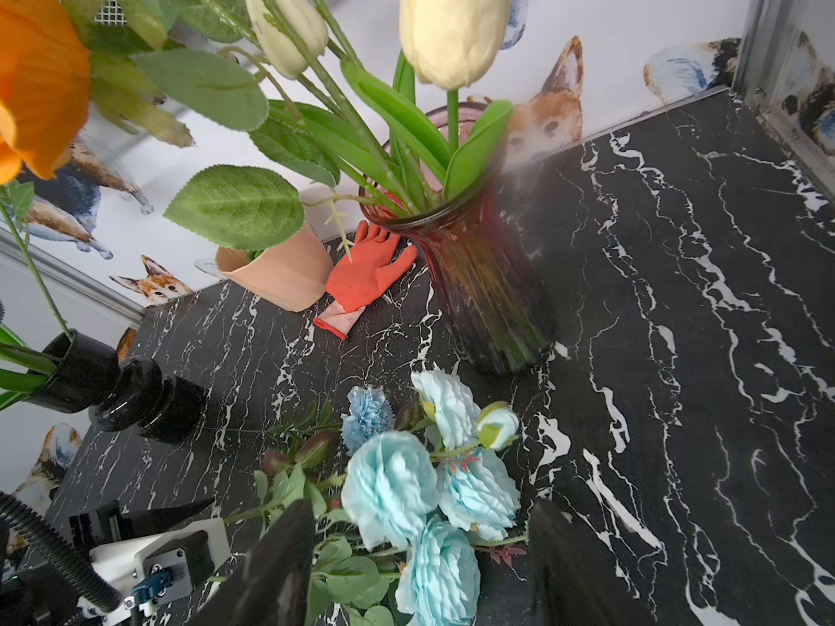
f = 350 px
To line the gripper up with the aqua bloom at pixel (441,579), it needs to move 1.2 cm to the right.
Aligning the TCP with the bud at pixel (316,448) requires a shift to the left.
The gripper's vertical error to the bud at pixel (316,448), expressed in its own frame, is 18.8 cm down.
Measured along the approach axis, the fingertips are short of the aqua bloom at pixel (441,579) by 7.7 cm.
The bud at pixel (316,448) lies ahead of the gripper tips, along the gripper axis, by 20.5 cm.
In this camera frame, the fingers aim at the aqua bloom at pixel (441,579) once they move down.
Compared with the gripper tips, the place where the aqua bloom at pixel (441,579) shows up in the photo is lower.
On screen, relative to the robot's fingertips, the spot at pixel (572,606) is lower.
